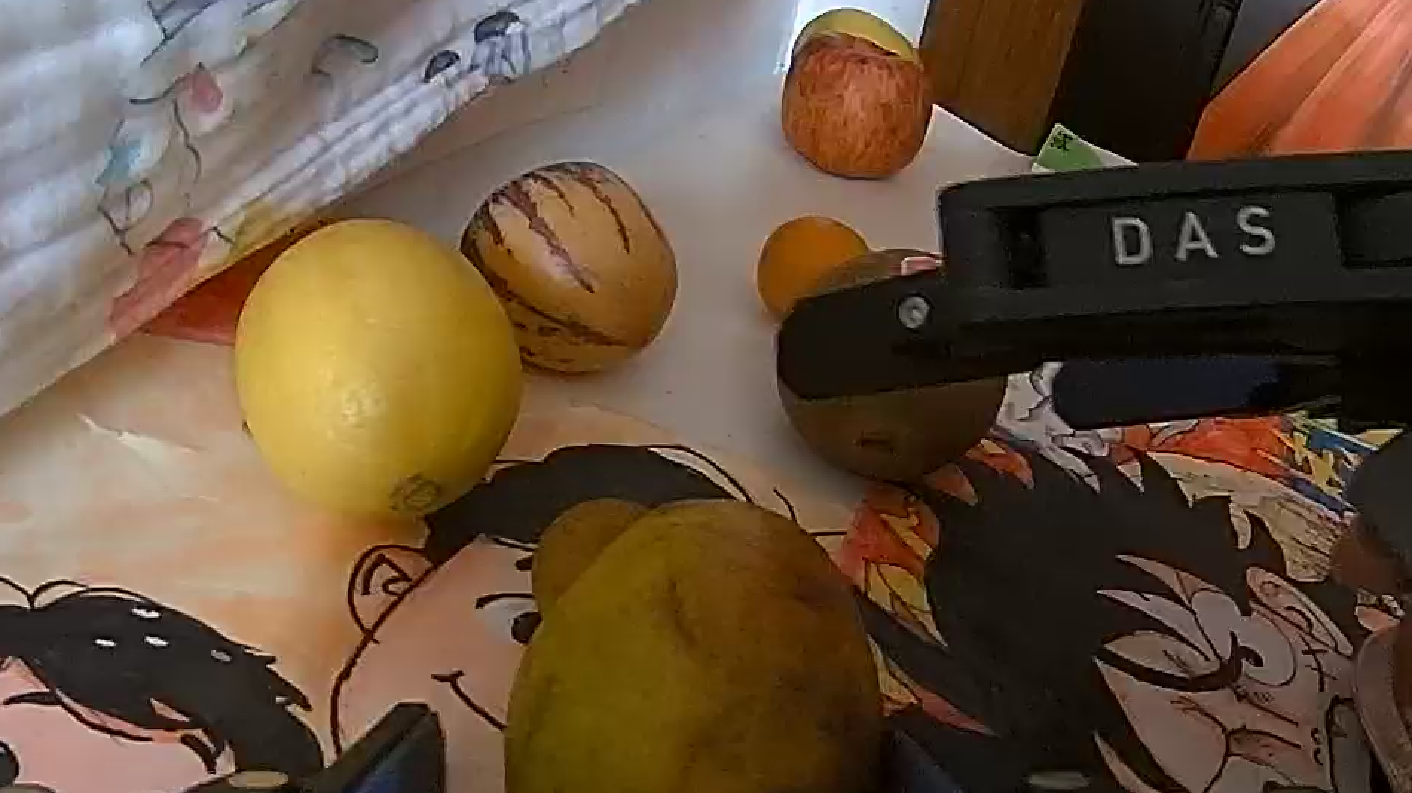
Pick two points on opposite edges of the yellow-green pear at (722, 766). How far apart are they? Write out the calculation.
True size: about 4.5 cm
Edges: (504, 751), (879, 777)
Size in pixels = sqrt((879 - 504)^2 + (777 - 751)^2) = 376 px
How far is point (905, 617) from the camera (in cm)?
22.0
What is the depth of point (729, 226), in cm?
36.8
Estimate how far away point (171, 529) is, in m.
0.191
